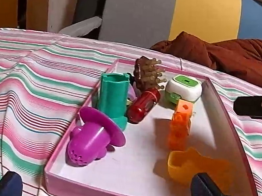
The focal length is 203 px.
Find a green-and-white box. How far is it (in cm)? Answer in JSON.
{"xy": [183, 89], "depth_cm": 27.8}
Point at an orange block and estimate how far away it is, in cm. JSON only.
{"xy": [180, 125], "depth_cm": 22.0}
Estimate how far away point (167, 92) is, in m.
0.30
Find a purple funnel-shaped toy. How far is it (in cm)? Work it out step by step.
Pixel: (93, 138)
Edge pixels: (86, 165), (107, 115)
Size in the image = sqrt((107 - 86)^2 + (165 - 115)^2) = 54 px
Real size ≈ 5.1 cm
Depth = focal length * real size / size in the image = 203 * 5.1 / 54 = 19.2 cm
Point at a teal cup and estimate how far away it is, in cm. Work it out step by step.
Pixel: (114, 97)
Edge pixels: (97, 99), (127, 102)
Size in the image = sqrt((127 - 97)^2 + (102 - 99)^2) = 30 px
Real size ≈ 3.7 cm
Depth = focal length * real size / size in the image = 203 * 3.7 / 30 = 25.0 cm
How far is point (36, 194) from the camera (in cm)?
15.9
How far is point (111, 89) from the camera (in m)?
0.24
